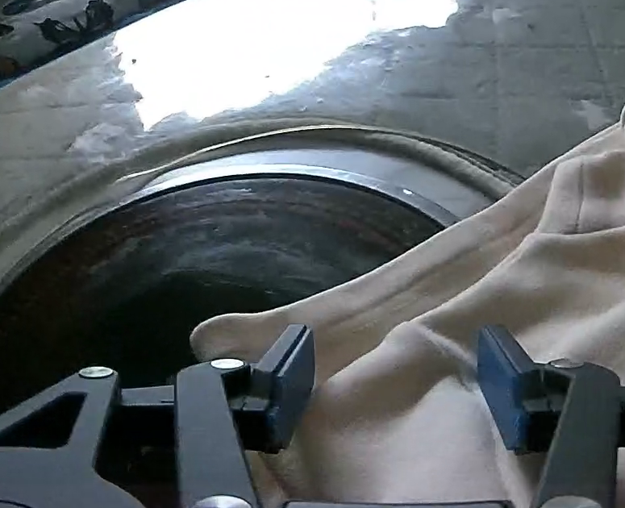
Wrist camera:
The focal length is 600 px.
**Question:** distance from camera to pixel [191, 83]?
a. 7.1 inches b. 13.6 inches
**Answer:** b

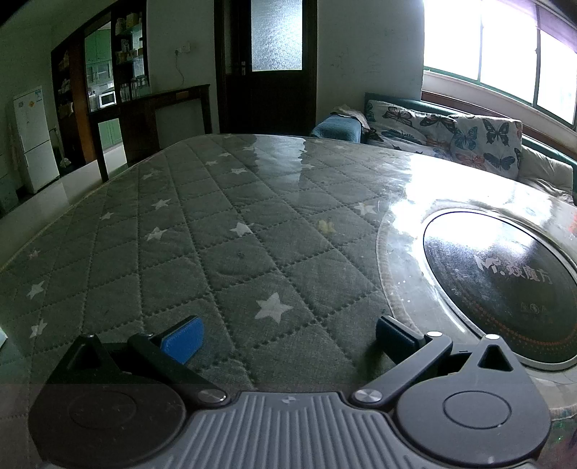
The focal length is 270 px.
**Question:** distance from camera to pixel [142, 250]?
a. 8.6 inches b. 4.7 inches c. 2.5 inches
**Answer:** a

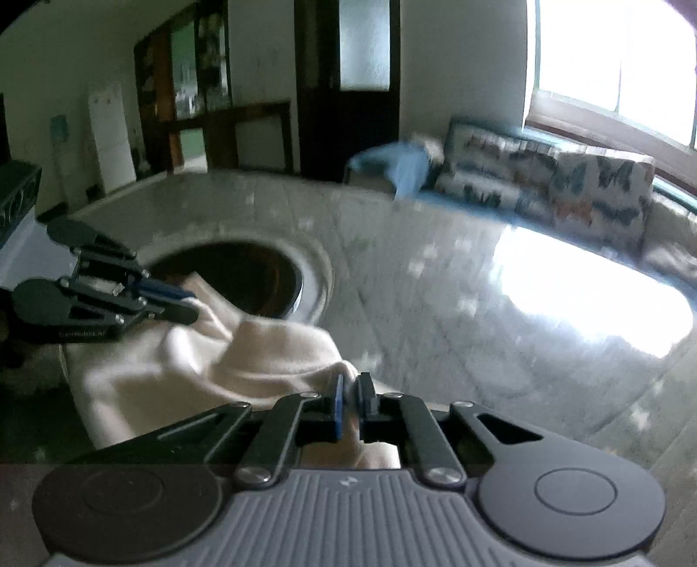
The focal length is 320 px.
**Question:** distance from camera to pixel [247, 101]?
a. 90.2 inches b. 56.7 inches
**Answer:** a

